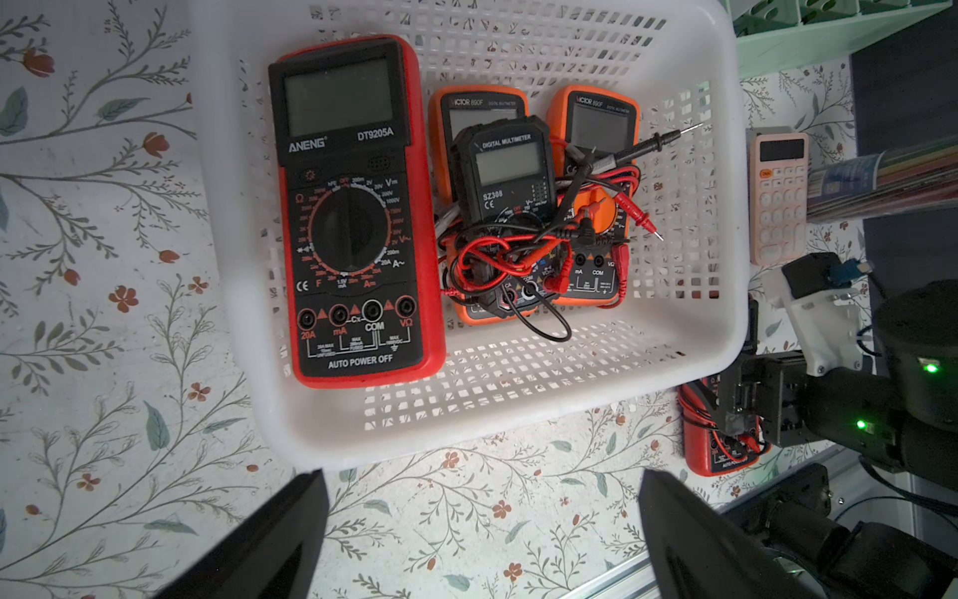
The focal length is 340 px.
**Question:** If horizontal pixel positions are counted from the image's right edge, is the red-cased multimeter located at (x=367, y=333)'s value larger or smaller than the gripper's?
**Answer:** larger

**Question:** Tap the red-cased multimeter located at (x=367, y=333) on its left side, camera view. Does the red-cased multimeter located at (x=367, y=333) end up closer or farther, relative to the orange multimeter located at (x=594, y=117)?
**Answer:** closer

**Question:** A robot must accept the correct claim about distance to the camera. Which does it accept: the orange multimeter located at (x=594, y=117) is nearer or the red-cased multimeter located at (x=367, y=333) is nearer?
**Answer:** the red-cased multimeter is nearer

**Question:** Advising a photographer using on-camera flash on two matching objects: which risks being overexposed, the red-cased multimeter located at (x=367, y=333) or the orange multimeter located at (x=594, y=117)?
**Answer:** the red-cased multimeter

